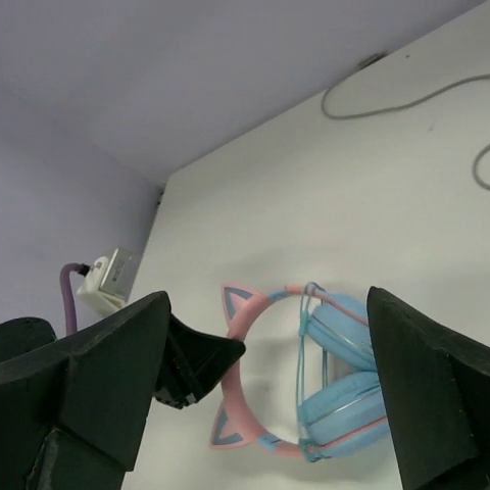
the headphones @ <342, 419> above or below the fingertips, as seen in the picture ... below
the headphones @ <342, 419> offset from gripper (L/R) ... 5.4 cm right
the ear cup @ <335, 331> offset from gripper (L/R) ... 5.2 cm right
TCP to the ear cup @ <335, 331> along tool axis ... 8.8 cm
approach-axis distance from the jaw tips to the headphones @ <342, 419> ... 2.1 cm
